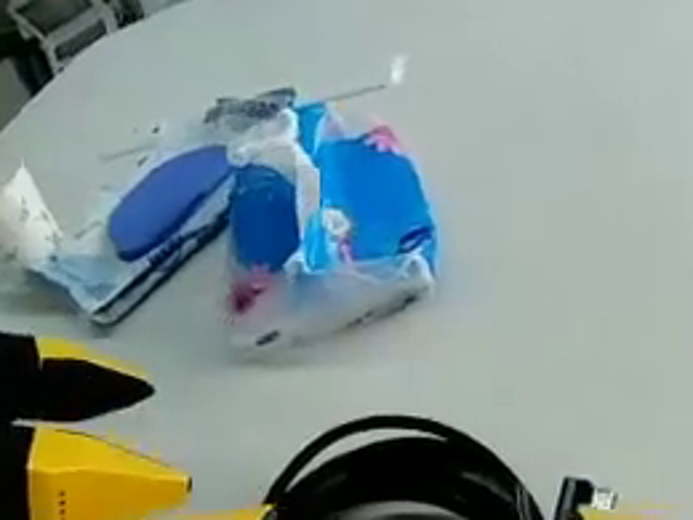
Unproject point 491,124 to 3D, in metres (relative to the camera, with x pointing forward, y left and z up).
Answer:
(0.347, -0.092, 0.088)

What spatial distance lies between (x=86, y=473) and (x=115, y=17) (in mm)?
3053

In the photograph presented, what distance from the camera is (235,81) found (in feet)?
1.81

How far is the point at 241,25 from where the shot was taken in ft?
2.38

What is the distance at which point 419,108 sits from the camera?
1.275ft

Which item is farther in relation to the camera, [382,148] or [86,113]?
[86,113]

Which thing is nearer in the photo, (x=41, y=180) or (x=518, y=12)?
(x=518, y=12)

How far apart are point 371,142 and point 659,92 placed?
193 millimetres

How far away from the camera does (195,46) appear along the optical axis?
723 millimetres

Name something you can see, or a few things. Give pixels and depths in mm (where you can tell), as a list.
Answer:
- paper cup (6, 222): 347 mm
- blue packets (323, 233): 247 mm
- white power strip (342, 94)

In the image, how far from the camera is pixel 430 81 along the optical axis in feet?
1.37

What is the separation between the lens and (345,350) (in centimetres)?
25.4

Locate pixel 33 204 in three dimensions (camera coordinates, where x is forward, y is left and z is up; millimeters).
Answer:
(364, 228, 40)

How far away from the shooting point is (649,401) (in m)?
0.18

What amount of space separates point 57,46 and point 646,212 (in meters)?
3.20

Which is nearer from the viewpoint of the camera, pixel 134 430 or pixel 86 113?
pixel 134 430

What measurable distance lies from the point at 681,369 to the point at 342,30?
1.620 feet

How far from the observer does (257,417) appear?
0.793 feet
